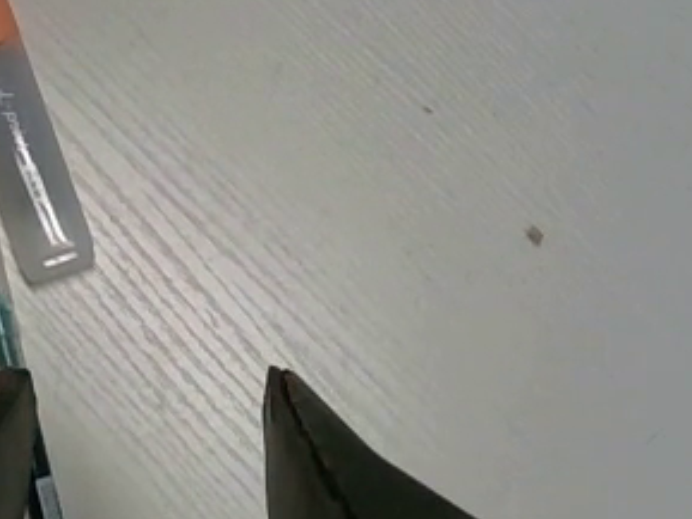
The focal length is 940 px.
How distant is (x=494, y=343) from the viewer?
1.045 feet

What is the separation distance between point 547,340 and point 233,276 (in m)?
0.11

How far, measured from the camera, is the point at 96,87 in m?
0.30

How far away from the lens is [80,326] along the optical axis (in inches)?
11.17

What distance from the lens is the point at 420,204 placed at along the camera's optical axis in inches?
12.65

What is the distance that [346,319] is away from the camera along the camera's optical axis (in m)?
0.31

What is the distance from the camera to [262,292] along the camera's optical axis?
0.988ft

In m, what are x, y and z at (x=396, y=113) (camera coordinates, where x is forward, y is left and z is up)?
(0.326, -0.016, 0.049)

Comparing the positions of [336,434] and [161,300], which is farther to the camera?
[161,300]

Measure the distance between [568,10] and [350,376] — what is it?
154 mm

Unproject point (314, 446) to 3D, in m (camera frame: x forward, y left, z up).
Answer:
(0.110, 0.004, -0.022)

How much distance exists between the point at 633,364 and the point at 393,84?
0.12 m

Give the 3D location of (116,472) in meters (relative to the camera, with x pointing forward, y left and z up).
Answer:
(0.278, 0.070, -0.065)

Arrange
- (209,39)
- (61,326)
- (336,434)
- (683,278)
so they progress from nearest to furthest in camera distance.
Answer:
(336,434)
(61,326)
(209,39)
(683,278)

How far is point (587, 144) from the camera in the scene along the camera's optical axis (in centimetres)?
34.2

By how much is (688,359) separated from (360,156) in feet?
0.43

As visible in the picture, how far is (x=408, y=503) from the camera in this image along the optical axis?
0.310 ft

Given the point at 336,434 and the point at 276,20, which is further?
the point at 276,20

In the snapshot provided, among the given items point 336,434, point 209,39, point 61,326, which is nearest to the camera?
point 336,434

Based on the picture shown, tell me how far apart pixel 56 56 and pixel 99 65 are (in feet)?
0.05

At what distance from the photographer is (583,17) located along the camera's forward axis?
352 millimetres

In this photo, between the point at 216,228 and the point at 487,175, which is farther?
the point at 487,175

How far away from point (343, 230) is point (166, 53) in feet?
0.27
